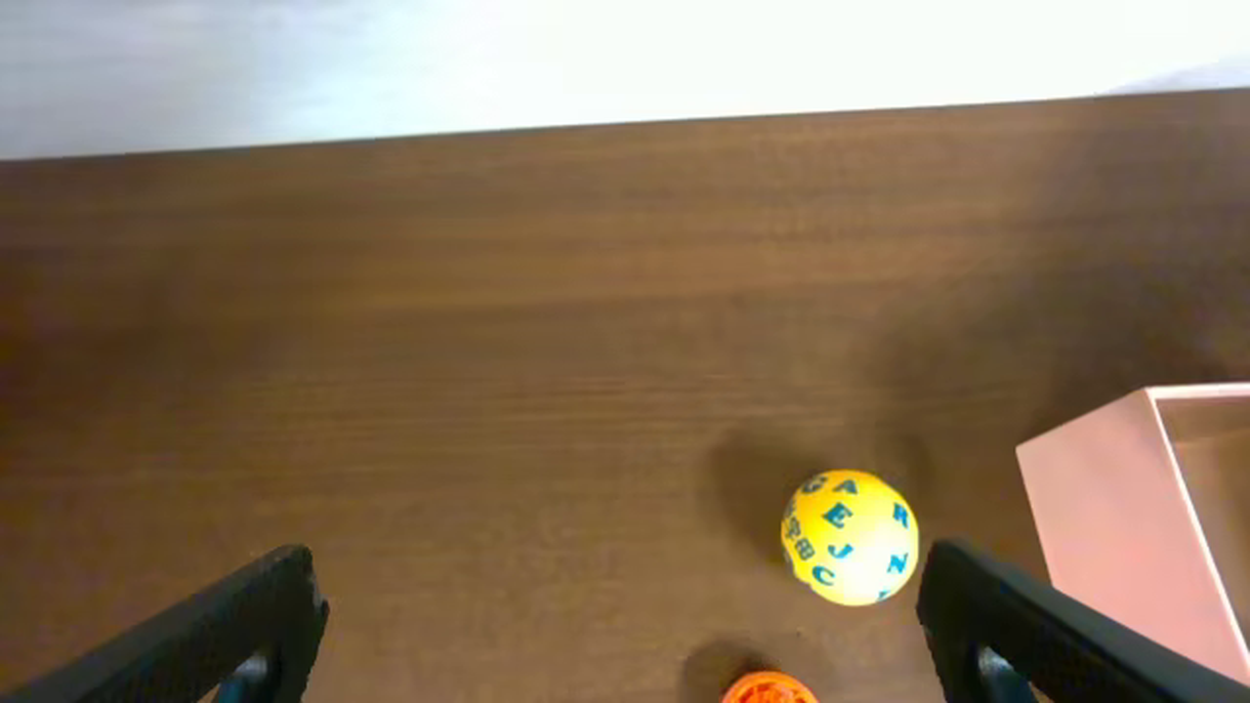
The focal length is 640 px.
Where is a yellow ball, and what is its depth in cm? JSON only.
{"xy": [848, 524], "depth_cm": 30.0}
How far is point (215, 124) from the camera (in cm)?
46.2
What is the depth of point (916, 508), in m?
0.36
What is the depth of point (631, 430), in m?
0.39
